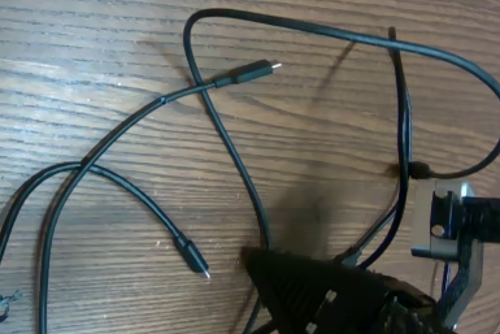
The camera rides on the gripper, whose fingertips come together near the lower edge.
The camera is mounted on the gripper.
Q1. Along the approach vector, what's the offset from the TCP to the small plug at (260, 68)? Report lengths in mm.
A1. 205 mm from the fingertips.

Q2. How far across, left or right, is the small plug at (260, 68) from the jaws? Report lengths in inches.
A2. It comes to 1.8 in to the right.

